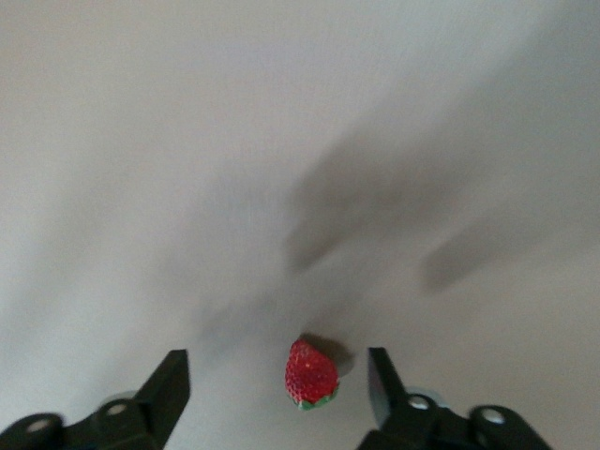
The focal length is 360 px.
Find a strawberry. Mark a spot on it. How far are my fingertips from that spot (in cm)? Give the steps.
Where the fingertips would meet: pixel (278, 358), depth ~ 16.4 cm
Strawberry: pixel (311, 374), depth ~ 20.1 cm
Ahead = object depth - fingertip depth = 20.1 - 16.4 = 3.7 cm
Right of the fingertips ~ 1.6 cm
Down from the fingertips ~ 2.3 cm
Total distance = sqrt(ahead**2 + right**2 + down**2) = sqrt(3.7**2 + 1.6**2 + 2.3**2) = 4.6 cm
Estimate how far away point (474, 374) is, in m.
0.205
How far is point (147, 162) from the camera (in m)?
0.201
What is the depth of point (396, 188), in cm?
17.8
